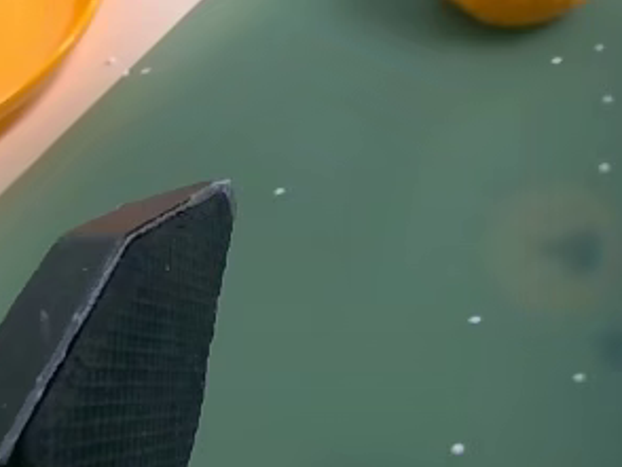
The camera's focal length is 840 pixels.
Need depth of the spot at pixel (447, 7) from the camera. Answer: 0.296 meters
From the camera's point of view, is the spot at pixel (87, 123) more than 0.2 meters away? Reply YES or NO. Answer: YES
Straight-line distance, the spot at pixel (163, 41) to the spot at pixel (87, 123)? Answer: 0.045 meters
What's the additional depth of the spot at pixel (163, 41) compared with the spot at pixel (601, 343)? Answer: 0.095 meters
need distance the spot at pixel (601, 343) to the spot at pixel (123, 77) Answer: 0.174 meters
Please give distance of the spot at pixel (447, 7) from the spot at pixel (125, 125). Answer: 0.120 meters
